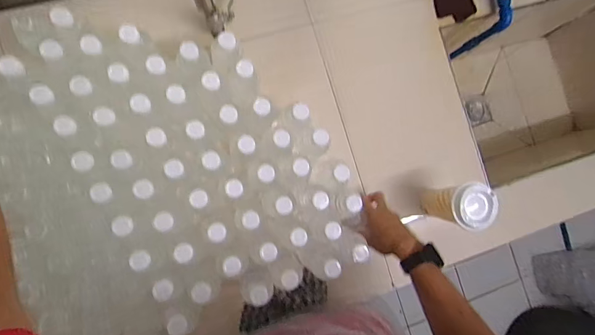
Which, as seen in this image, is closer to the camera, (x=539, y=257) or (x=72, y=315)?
(x=72, y=315)

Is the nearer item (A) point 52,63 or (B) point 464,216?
(A) point 52,63

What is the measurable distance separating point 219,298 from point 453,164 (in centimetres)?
60.4

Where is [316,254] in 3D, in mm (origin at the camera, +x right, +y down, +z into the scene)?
(32, 148, 609)

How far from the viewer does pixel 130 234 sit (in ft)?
1.756

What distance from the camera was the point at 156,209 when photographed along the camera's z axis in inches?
22.05

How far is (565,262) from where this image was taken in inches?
65.09

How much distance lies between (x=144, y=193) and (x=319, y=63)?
0.460m

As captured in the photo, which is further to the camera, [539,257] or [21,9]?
[539,257]

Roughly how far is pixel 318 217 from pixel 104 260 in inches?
13.27

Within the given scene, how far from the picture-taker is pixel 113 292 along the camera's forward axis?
0.531 m

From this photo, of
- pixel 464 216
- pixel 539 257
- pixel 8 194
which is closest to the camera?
pixel 8 194

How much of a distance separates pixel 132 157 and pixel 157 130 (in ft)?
0.182

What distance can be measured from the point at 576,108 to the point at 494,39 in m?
1.200

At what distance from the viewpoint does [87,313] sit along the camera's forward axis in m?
0.527

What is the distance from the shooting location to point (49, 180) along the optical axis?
1.719 ft

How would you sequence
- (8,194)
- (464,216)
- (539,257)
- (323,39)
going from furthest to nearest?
(539,257) → (323,39) → (464,216) → (8,194)

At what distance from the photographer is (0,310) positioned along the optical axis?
0.312 meters

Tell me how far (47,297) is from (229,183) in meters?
0.309

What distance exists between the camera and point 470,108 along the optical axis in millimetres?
1289

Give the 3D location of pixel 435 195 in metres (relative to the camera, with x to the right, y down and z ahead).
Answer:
(0.283, 0.057, 0.727)

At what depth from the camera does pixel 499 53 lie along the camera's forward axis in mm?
1224

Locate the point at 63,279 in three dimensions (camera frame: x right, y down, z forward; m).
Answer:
(-0.346, 0.165, 0.524)
